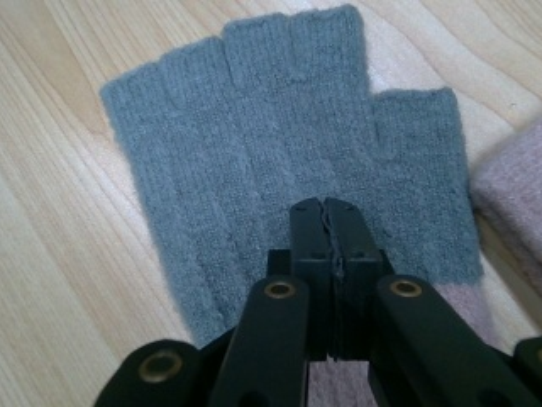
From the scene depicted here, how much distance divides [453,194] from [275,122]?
0.061 m

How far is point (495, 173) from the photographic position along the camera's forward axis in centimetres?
11.3

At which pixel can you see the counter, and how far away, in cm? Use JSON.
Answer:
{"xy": [9, 255], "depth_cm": 13.1}

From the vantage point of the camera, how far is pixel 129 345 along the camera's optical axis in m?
0.121

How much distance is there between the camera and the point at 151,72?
131mm

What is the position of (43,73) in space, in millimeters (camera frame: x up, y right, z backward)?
(48, -83, -139)

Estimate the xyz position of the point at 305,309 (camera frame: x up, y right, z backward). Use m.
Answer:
(-0.019, 0.006, -0.065)

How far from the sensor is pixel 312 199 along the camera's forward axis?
0.103 m

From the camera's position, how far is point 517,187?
0.112 metres

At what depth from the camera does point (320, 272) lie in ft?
0.249

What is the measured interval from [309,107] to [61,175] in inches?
3.51

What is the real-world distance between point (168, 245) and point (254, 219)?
3.2cm

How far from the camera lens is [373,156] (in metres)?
0.117

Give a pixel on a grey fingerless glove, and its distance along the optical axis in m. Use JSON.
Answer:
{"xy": [288, 144], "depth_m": 0.120}

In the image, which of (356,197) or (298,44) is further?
(298,44)

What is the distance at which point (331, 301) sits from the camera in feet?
0.262

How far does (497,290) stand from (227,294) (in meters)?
0.083

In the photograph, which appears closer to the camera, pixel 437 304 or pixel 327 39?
pixel 437 304
